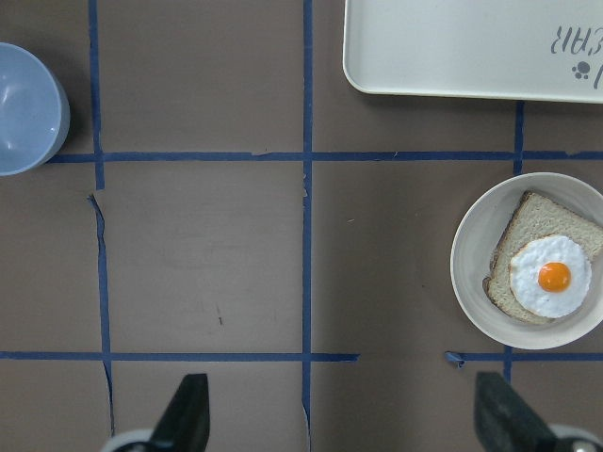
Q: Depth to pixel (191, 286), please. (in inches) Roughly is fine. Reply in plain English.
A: The distance from the camera to pixel (191, 286) is 20 in.
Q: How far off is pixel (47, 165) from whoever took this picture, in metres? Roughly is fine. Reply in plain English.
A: Pixel (47, 165) appears at a camera distance of 0.50 m.
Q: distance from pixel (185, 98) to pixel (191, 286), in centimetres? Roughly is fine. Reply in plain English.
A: A straight line from pixel (185, 98) to pixel (191, 286) would be 22 cm long.
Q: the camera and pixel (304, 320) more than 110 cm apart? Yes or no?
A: No.
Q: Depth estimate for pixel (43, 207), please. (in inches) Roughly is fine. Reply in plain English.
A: Seen from the camera, pixel (43, 207) lies at a depth of 20 in.
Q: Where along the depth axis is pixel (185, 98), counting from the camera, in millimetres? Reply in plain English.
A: From the viewpoint of this photo, pixel (185, 98) is 495 mm away.
